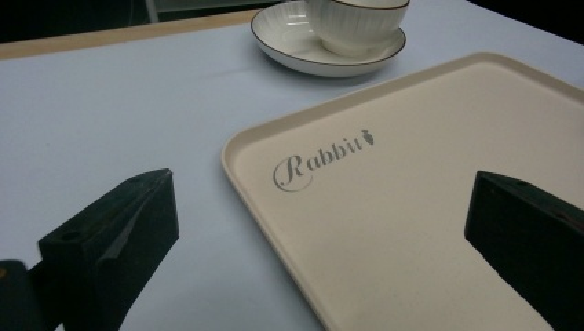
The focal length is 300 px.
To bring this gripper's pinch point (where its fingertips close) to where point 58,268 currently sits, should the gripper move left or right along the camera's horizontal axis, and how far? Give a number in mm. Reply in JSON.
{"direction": "left", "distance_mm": 53}

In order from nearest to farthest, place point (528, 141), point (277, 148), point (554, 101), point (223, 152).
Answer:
1. point (223, 152)
2. point (277, 148)
3. point (528, 141)
4. point (554, 101)

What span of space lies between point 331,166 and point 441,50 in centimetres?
28.5

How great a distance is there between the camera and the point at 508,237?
7.9 centimetres

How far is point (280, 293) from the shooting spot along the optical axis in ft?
0.553

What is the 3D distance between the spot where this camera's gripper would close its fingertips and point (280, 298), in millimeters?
87

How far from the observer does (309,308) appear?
0.164m

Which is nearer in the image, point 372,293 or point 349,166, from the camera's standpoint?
point 372,293

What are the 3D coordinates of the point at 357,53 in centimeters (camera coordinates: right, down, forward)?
(7.5, -13.0, 34.6)

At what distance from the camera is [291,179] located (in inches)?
8.80

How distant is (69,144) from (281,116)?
173 millimetres

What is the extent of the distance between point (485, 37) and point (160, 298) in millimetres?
531

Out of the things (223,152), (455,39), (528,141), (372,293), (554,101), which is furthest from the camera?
(455,39)

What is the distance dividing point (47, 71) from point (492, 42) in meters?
0.571

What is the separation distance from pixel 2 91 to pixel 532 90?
1.809 ft

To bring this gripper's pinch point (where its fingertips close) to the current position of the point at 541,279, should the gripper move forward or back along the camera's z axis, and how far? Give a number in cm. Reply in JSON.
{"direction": "back", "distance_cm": 4.3}

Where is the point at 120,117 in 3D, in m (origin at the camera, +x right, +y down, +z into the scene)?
(-0.153, -0.043, 0.265)

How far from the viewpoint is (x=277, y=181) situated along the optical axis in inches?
8.73

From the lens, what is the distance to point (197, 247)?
0.604 ft

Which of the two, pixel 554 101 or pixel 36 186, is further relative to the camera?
pixel 554 101

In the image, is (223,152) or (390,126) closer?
(223,152)

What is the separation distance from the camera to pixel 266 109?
287 mm

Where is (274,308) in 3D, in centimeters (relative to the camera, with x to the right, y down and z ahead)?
(-1.0, 7.7, 16.2)

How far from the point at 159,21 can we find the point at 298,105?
5.157 feet

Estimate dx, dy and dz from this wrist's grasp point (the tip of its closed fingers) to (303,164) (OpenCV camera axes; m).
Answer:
(-0.001, -0.008, 0.121)

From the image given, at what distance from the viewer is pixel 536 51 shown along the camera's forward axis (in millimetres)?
421

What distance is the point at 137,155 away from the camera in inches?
9.28
